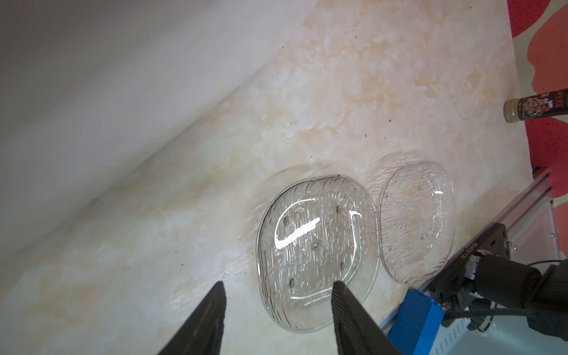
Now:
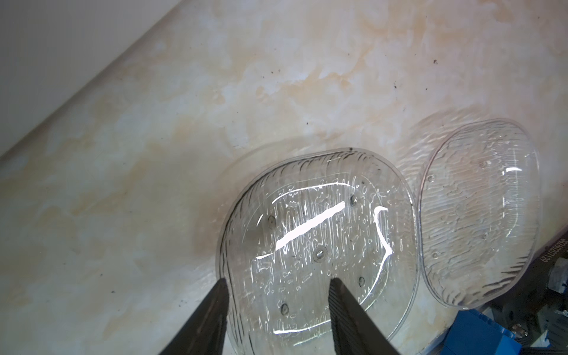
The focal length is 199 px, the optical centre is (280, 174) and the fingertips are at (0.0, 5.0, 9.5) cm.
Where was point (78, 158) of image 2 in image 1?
[170, 173]
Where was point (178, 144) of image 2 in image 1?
[232, 166]
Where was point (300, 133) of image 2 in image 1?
[306, 163]
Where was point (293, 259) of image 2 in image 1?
[298, 247]
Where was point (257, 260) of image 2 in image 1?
[275, 247]
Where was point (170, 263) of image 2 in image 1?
[220, 246]
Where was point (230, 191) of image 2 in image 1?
[262, 199]
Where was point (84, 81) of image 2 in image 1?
[183, 126]
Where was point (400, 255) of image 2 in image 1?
[368, 248]
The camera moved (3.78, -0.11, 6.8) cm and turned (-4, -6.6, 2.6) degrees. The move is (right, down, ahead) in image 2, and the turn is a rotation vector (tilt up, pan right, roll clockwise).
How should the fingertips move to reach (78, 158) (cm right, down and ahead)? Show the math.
Match in image 1: (170, 173)
Lens distortion: small
With the camera's turn undone = (170, 173) rotated by (4, 6.6, -2.6) degrees = (198, 164)
Shift in x = 198 − 78 = 120 px
Pixels from centre = 198 − 280 = -82 px
Depth = (focal length × move right − pixels from centre × move ahead) ÷ shift = (199 × 3.78 − (-82) × 6.8) ÷ 120 = (752.22 − (-557.6)) ÷ 120 = 1309.82 ÷ 120 = 10.9 cm
Right of the camera = (x − centre x) × depth ÷ focal length = (78 − 280) × 10.9 ÷ 199 = -11.1 cm
Down from the camera = (y − centre y) × depth ÷ focal length = (158 − 174) × 10.9 ÷ 199 = -0.9 cm
From the fingertips = (right, down, depth) − fingertips = (-11.1, -0.9, 10.9) − (0.0, 5.0, 9.5) = (-11.1, -5.9, 1.4) cm
Between the fingers? no
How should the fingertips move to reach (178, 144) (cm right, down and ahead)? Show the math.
Match in image 1: (232, 166)
Lens distortion: small
With the camera's turn undone = (232, 166) rotated by (4, 6.6, -2.6) degrees = (255, 154)
Shift in x = 255 − 178 = 77 px
Pixels from centre = 255 − 280 = -25 px
Depth = (focal length × move right − pixels from centre × move ahead) ÷ shift = (199 × 3.78 − (-25) × 6.8) ÷ 77 = (752.22 − (-170)) ÷ 77 = 922.22 ÷ 77 = 12.0 cm
Right of the camera = (x − centre x) × depth ÷ focal length = (178 − 280) × 12.0 ÷ 199 = -6.2 cm
Down from the camera = (y − centre y) × depth ÷ focal length = (144 − 174) × 12.0 ÷ 199 = -1.8 cm
From the fingertips = (right, down, depth) − fingertips = (-6.2, -1.8, 12.0) − (0.0, 5.0, 9.5) = (-6.2, -6.8, 2.5) cm
Between the fingers? no
